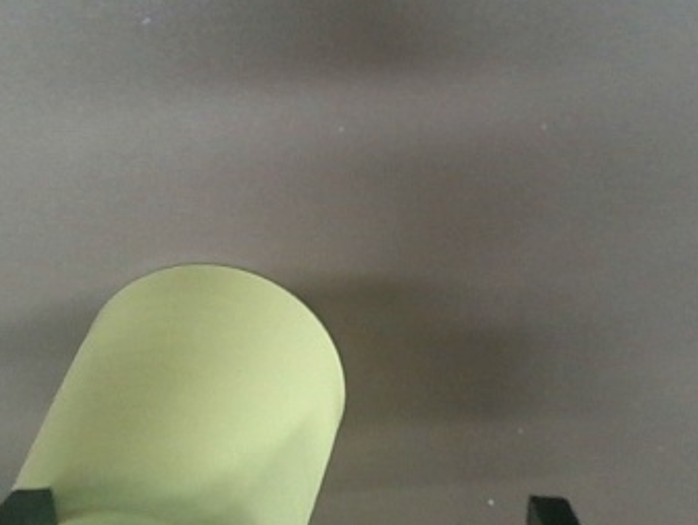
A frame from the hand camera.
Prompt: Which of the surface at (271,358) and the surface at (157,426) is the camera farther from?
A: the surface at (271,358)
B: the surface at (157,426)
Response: A

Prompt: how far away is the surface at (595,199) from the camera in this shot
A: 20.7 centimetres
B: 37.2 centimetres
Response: A

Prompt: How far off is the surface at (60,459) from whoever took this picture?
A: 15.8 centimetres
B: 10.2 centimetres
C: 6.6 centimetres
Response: A

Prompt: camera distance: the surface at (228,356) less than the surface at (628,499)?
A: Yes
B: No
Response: A

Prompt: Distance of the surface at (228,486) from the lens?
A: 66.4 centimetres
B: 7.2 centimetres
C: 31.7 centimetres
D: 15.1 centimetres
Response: D

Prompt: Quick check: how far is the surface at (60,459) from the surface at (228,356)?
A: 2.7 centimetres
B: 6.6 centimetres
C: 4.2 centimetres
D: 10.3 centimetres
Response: C

